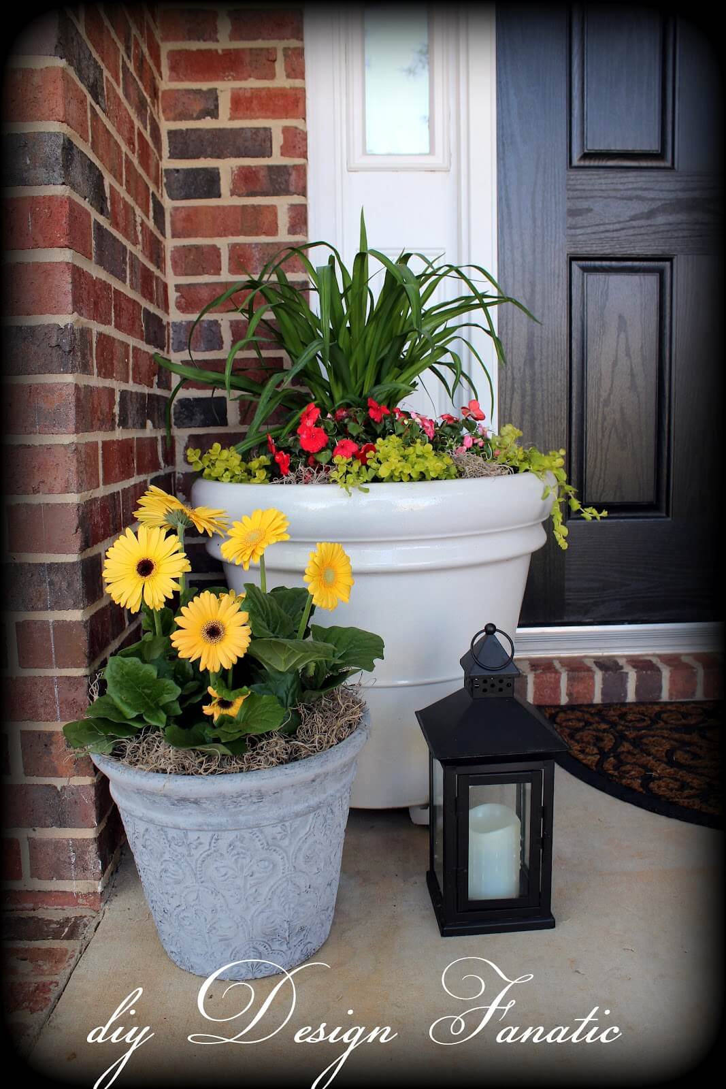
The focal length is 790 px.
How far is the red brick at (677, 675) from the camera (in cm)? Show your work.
Opposite edges: (679, 654), (679, 701)
True size ≈ 11.9 cm
Size in pixels = 701 − 654 = 47 px
Depth = focal length × true size / size in pixels = 790 × 11.9 / 47 = 200.0 cm
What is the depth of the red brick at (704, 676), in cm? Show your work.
Opposite edges: (706, 653), (706, 700)
True size ≈ 12.0 cm
Size in pixels = 700 − 653 = 47 px
Depth = focal length × true size / size in pixels = 790 × 12.0 / 47 = 201.7 cm
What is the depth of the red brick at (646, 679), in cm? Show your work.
Opposite edges: (646, 657), (646, 702)
True size ≈ 11.7 cm
Size in pixels = 702 − 657 = 45 px
Depth = focal length × true size / size in pixels = 790 × 11.7 / 45 = 205.4 cm
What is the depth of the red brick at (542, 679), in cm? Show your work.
Opposite edges: (543, 658), (543, 705)
True size ≈ 12.0 cm
Size in pixels = 705 − 658 = 47 px
Depth = focal length × true size / size in pixels = 790 × 12.0 / 47 = 201.7 cm
